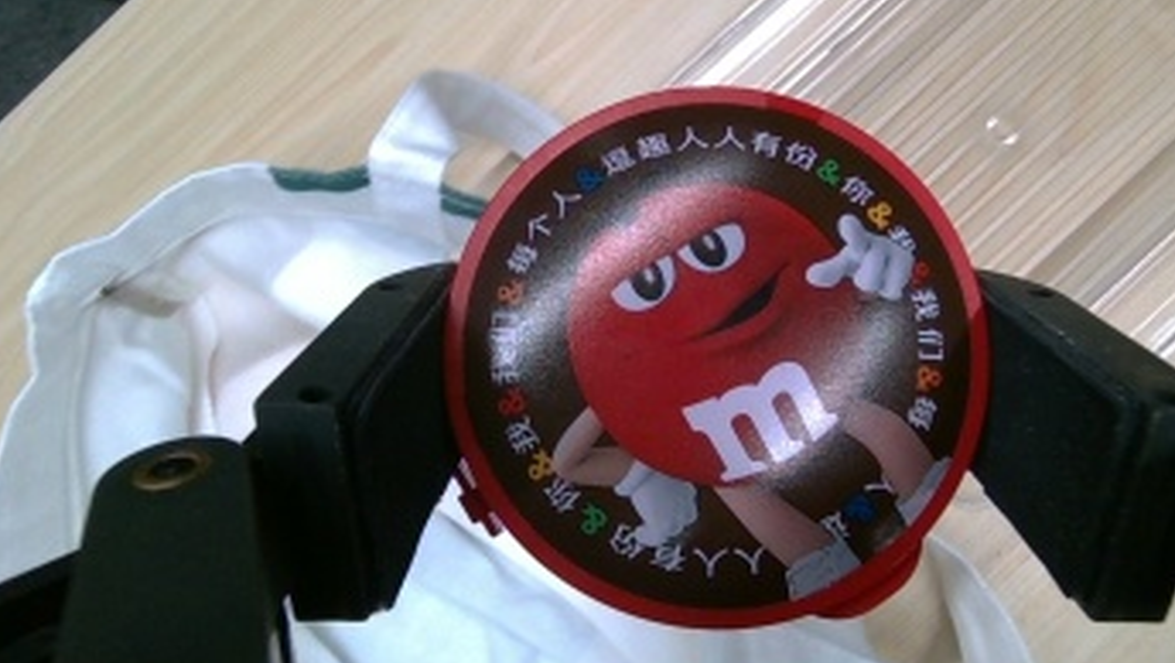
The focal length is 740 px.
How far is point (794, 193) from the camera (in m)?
0.091
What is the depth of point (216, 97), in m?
0.338
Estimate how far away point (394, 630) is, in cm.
29.4
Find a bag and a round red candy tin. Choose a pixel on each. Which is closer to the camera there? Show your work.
Bag: pixel (179, 309), depth ≈ 28.4 cm
Round red candy tin: pixel (715, 326), depth ≈ 8.9 cm
Compare the depths: 8.9 < 28.4
Answer: round red candy tin
